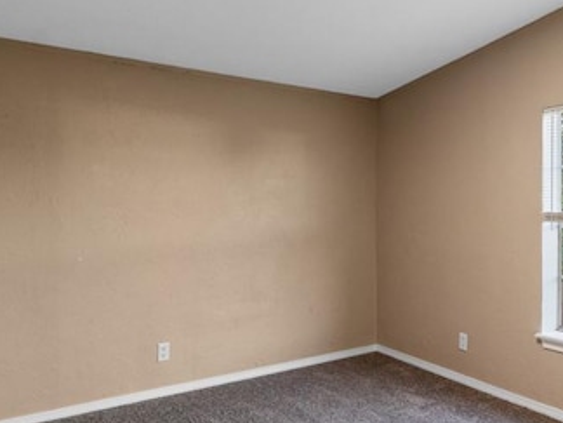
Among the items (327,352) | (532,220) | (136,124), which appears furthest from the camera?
(327,352)

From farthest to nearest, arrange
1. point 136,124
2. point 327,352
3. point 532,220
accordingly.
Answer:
1. point 327,352
2. point 136,124
3. point 532,220

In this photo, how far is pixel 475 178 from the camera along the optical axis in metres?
3.45

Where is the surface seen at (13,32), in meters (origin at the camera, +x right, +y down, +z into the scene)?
(-1.40, -0.96, 3.17)

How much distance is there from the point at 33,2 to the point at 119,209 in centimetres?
124

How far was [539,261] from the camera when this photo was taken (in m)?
2.99

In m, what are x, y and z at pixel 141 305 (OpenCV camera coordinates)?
(-0.84, 0.59, 3.61)

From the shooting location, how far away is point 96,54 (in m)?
3.47

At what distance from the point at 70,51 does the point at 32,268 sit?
1.27m

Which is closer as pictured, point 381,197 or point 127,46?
point 127,46

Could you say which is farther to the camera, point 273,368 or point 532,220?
point 273,368

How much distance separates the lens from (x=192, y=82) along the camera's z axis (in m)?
3.74

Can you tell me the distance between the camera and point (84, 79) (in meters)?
3.45

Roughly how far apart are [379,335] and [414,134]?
170cm

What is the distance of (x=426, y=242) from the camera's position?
3.90 metres

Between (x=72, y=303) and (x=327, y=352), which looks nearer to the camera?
(x=72, y=303)

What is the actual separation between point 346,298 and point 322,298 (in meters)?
0.24

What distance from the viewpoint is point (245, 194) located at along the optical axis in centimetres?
392

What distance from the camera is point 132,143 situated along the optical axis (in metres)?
3.57

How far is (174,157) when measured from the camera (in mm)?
3684

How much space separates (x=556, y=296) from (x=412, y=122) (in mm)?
1701

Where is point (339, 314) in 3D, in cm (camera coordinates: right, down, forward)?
(48, 82, 430)

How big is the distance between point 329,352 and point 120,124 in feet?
7.38
